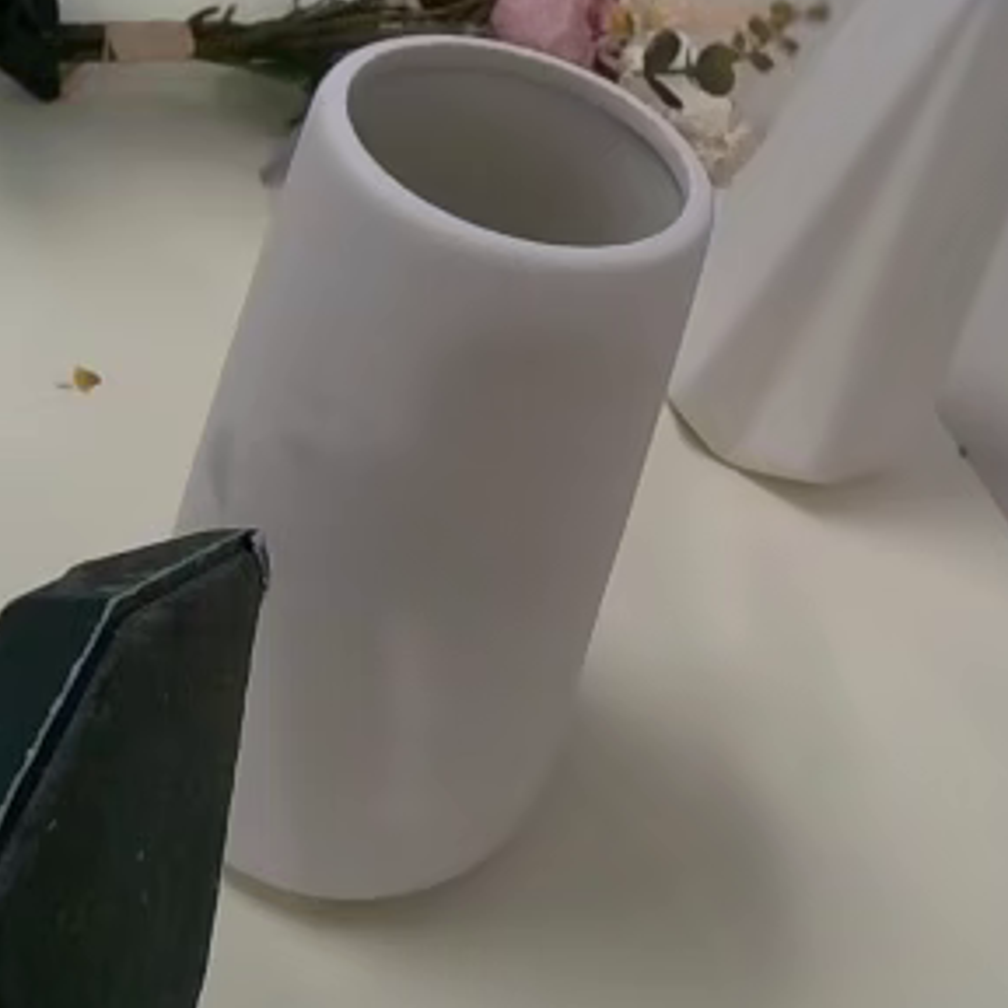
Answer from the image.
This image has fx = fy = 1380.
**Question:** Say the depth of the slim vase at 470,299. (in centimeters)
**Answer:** 17.7 centimeters

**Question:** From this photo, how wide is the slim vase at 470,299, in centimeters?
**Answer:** 6.6 centimeters

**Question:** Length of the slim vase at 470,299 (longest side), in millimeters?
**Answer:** 143 millimeters

